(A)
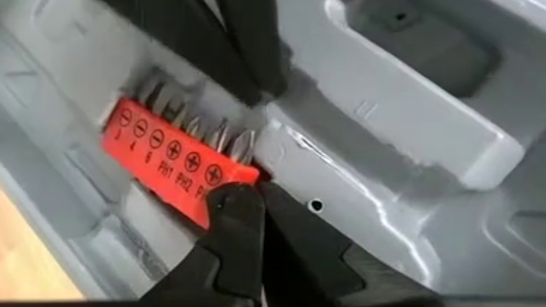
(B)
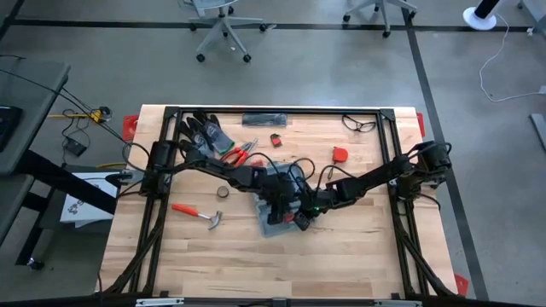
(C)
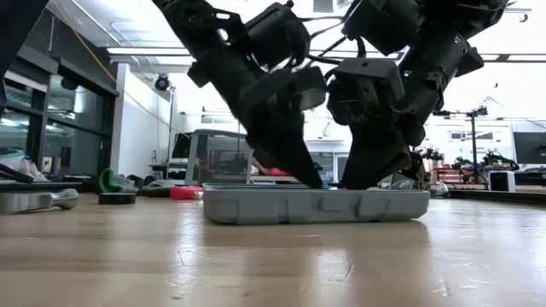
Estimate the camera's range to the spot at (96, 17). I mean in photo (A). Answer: 125 mm.
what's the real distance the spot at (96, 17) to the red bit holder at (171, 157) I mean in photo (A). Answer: 46 mm.
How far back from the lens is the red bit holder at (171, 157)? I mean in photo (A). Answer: 122 mm.
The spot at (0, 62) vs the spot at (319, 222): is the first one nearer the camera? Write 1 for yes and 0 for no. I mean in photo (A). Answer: 0
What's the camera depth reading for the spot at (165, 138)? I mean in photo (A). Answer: 122 mm.
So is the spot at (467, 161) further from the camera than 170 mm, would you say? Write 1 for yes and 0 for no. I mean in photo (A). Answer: 0
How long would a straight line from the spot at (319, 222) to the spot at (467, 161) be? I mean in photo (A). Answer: 40 mm.
